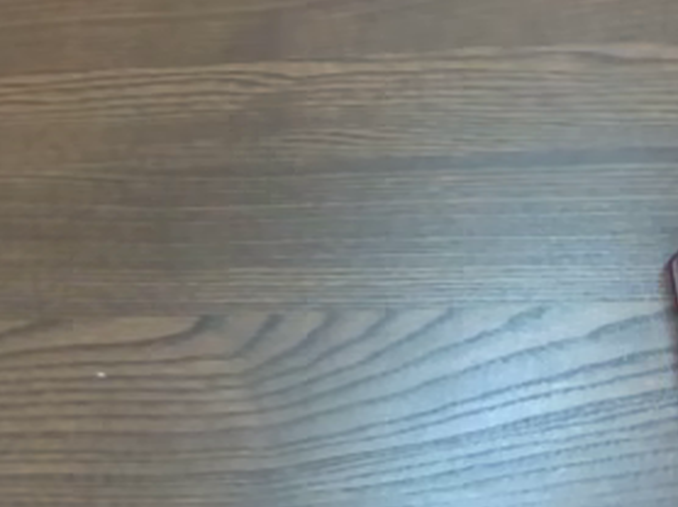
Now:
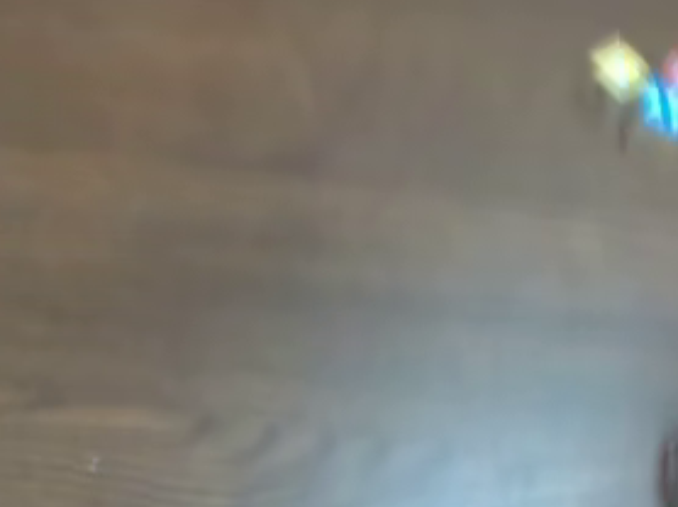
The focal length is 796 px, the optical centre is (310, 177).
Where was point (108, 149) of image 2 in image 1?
[61, 64]
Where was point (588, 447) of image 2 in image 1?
[591, 280]
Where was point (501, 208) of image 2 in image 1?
[474, 58]
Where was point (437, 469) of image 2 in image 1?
[443, 326]
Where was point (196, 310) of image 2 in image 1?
[178, 211]
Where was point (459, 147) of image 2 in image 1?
[423, 2]
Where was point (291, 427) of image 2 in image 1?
[292, 310]
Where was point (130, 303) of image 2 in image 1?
[110, 215]
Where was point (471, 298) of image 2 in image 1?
[455, 153]
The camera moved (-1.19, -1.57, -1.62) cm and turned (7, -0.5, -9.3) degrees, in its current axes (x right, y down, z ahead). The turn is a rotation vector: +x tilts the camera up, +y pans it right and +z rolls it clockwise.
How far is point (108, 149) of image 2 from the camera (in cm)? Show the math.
Same point in image 1: (61, 64)
Lens distortion: small
Corrected for the turn = (61, 64) rotated by (-7, 0.5, 9.3) degrees = (85, 124)
Disparity in y = 124 − 149 = -25 px
Pixels from centre = 124 − 177 = -53 px
Depth = (focal length × move down − pixels from centre × move ahead) / disparity = (796 × (-1.57) − (-53) × (-1.62)) / (-25) = (-1249.72 − 85.86) / (-25) = -1335.58 / (-25) = 53.4 cm
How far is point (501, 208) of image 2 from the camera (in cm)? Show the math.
Same point in image 1: (474, 58)
Lens distortion: small
Corrected for the turn = (474, 58) rotated by (-7, 0.5, 9.3) degrees = (489, 184)
Disparity in y = 184 − 208 = -24 px
Pixels from centre = 184 − 177 = 7 px
Depth = (focal length × move down − pixels from centre × move ahead) / disparity = (796 × (-1.57) − 7 × (-1.62)) / (-24) = (-1249.72 − (-11.34)) / (-24) = -1238.38 / (-24) = 51.6 cm
